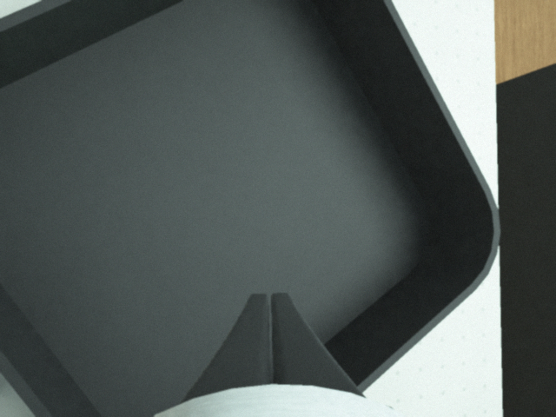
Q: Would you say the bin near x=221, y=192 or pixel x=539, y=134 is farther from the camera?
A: Pixel x=539, y=134.
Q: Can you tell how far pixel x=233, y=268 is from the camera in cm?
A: ~31.6 centimetres.
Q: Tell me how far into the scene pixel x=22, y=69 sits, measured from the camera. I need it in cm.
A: ~26.4 centimetres.
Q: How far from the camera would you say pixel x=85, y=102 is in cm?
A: ~28.7 centimetres.
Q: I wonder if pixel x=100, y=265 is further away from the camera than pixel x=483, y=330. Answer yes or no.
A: No.
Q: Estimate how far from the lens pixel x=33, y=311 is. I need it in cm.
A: ~27.4 centimetres.
